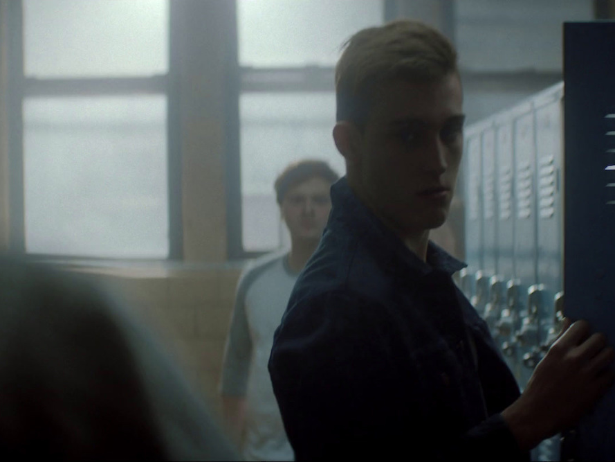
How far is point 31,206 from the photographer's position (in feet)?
13.6

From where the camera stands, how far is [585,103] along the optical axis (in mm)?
1245

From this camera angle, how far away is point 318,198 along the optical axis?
7.74 ft

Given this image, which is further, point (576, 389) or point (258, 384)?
point (258, 384)

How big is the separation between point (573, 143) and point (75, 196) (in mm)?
3262

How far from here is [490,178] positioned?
2389mm

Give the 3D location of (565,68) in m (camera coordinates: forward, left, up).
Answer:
(1.23, -0.38, 0.24)

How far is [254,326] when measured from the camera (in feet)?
7.24

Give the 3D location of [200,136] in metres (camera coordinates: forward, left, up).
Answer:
(3.84, 0.50, 0.44)

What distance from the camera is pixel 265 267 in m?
2.28

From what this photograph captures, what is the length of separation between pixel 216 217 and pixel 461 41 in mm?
1442

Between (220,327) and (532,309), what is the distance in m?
1.90

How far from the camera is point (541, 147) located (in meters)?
1.93

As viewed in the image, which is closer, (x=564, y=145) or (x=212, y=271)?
(x=564, y=145)

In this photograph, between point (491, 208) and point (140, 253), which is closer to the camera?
point (491, 208)

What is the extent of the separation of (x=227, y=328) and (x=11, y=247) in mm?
3345

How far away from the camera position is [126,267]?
3.93 m

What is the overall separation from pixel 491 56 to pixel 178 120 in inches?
60.2

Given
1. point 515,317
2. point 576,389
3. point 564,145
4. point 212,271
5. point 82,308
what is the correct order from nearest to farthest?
point 82,308
point 576,389
point 564,145
point 515,317
point 212,271

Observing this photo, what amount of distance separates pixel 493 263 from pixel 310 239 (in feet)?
1.79

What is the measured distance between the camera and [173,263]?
393cm

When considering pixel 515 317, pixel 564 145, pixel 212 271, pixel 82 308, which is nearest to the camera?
pixel 82 308

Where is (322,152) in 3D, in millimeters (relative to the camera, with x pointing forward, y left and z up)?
(3980, -72, 379)
